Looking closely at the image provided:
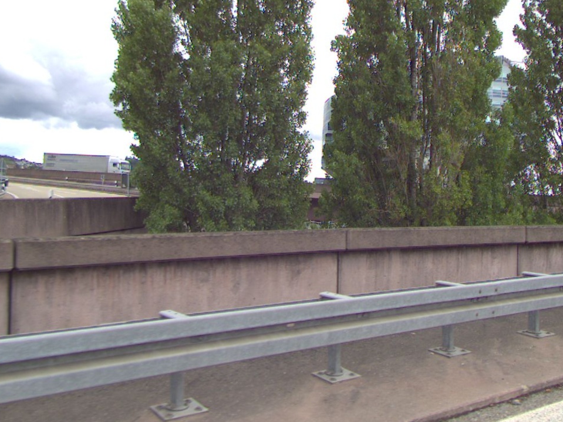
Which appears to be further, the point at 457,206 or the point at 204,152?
the point at 457,206

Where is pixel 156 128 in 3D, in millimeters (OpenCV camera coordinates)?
(-3342, -2125, 15391)

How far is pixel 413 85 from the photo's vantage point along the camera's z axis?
69.1ft

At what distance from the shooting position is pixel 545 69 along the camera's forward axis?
24.8 m

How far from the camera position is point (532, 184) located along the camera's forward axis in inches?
901

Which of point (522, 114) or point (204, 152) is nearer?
point (204, 152)

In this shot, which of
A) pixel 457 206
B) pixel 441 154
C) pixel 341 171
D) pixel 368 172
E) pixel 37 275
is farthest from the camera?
pixel 368 172

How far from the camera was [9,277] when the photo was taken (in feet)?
13.1

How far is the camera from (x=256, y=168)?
15814mm

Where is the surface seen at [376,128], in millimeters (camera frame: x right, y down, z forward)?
(3299, -2742, 19994)

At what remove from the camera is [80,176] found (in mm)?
68963

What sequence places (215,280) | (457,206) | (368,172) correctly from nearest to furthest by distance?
1. (215,280)
2. (457,206)
3. (368,172)

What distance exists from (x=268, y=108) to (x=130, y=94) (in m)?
4.77

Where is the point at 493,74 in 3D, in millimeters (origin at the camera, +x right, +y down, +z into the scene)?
(7621, -4729, 20734)

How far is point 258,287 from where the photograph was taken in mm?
5211

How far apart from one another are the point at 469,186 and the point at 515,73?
788 cm

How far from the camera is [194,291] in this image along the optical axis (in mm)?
4827

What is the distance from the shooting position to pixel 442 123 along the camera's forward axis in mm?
19497

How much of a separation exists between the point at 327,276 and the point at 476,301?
141 centimetres

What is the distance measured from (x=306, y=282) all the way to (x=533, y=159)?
74.7ft

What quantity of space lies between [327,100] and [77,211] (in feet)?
38.2

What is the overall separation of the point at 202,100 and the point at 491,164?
10.9 m

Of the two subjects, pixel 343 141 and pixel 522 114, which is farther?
pixel 522 114
